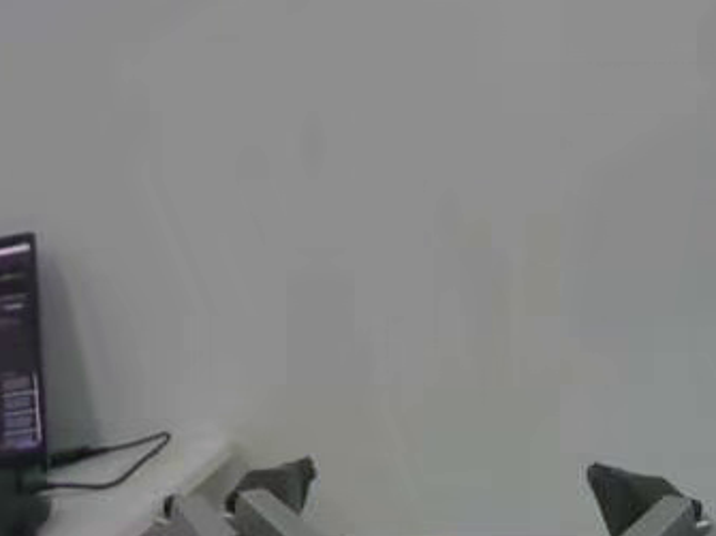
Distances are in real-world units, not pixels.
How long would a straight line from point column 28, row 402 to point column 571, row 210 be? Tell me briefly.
585 millimetres
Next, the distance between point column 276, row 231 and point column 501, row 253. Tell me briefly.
Looks like 231 millimetres.
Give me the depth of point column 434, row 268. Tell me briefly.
702 millimetres.
